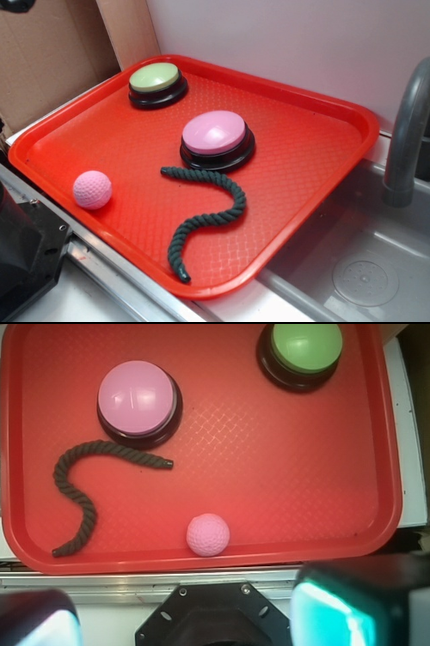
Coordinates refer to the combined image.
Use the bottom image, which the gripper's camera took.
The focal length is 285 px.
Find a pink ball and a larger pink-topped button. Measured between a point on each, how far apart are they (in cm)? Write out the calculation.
Pink ball: pixel (208, 533), depth ≈ 26.8 cm
Larger pink-topped button: pixel (136, 397), depth ≈ 26.1 cm
Offset in the image plane ≈ 14.3 cm
Depth offset = 26.8 − 26.1 = 0.7 cm
Distance = √(offset in the image plane² + depth offset²) = √(14.3² + 0.7²) = 14.3 cm
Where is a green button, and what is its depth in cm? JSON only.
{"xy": [306, 337], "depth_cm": 27.0}
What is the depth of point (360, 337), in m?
0.30
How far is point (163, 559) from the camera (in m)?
0.28
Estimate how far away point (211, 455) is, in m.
0.29
